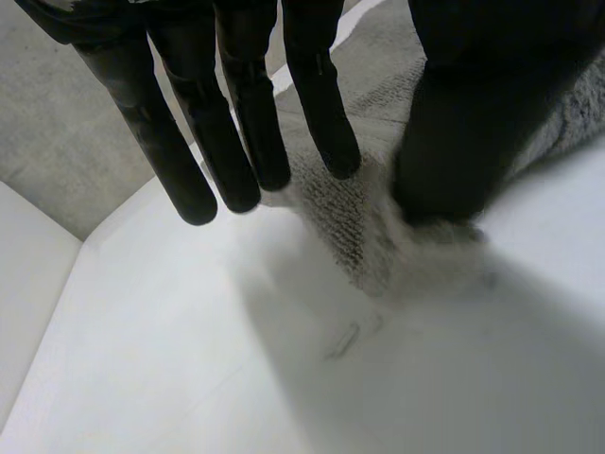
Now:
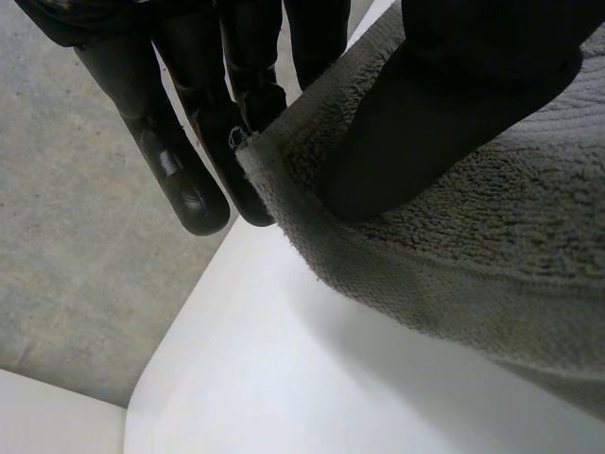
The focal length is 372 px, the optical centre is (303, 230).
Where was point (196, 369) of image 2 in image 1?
[144, 215]
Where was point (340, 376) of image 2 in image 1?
[224, 208]
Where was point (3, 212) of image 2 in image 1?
[25, 53]
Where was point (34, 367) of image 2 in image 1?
[19, 185]
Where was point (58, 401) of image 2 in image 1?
[33, 214]
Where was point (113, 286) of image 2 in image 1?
[98, 144]
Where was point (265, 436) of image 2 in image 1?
[173, 238]
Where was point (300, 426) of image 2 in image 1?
[193, 231]
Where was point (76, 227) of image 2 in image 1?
[81, 86]
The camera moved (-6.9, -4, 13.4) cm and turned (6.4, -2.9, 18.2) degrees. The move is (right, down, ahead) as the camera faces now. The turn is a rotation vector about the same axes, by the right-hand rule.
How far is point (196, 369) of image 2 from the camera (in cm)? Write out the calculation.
Match in image 1: (144, 215)
Lens distortion: small
Corrected for the turn = (144, 215) rotated by (-6.4, 2.9, -18.2) degrees = (174, 303)
Parallax in y = 303 - 369 = -66 px
Pixels from centre = 303 - 230 = 73 px
Depth = (focal length * move down - pixels from centre * move ahead) / parallax = (372 * (-4) - 73 * 13.4) / (-66) = (-1488 - 978.2) / (-66) = -2466.2 / (-66) = 37.4 cm
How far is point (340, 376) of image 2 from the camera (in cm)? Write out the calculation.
Match in image 1: (224, 208)
Lens distortion: small
Corrected for the turn = (224, 208) rotated by (-6.4, 2.9, -18.2) degrees = (247, 272)
Parallax in y = 272 - 376 = -104 px
Pixels from centre = 272 - 230 = 42 px
Depth = (focal length * move down - pixels from centre * move ahead) / parallax = (372 * (-4) - 42 * 13.4) / (-104) = (-1488 - 562.8) / (-104) = -2050.8 / (-104) = 19.7 cm
